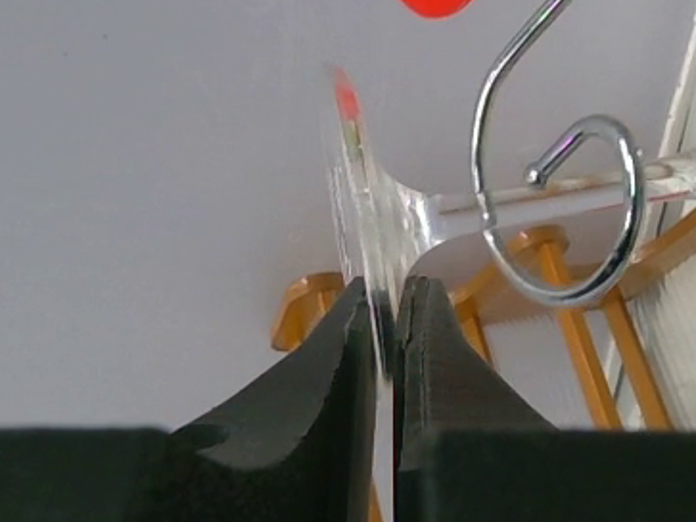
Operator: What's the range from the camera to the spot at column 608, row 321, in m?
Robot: about 0.619 metres
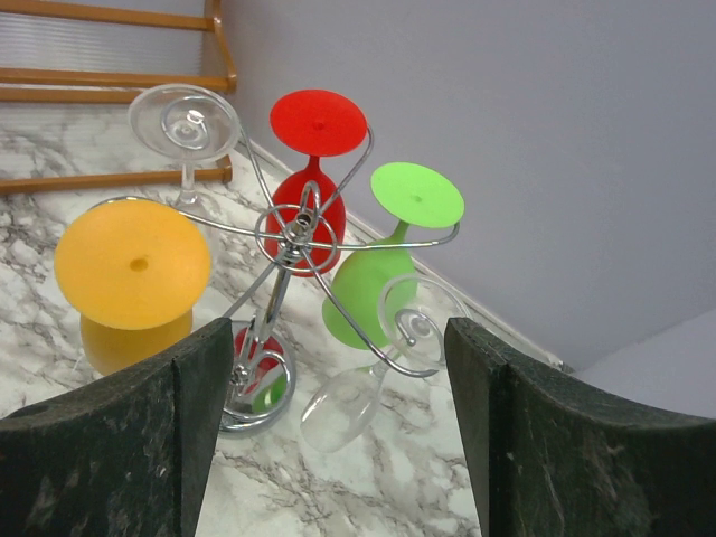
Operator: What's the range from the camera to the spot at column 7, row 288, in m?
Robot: about 0.514 metres
